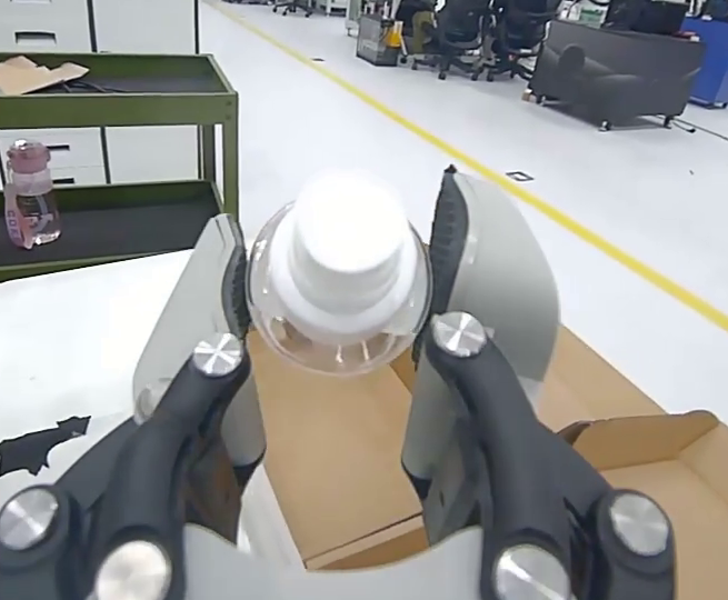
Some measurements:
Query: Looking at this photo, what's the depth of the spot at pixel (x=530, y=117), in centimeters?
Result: The camera is 341.3 centimeters from the spot at pixel (x=530, y=117).
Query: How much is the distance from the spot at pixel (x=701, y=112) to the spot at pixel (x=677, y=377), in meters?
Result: 3.340 meters or so.
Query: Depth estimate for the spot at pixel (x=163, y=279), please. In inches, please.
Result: The camera is 28.8 inches from the spot at pixel (x=163, y=279).
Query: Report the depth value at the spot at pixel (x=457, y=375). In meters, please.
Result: It's roughly 0.087 meters from the lens.
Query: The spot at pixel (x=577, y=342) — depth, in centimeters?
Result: I'd estimate 68.1 centimeters.
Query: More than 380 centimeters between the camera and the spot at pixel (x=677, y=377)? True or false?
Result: False.
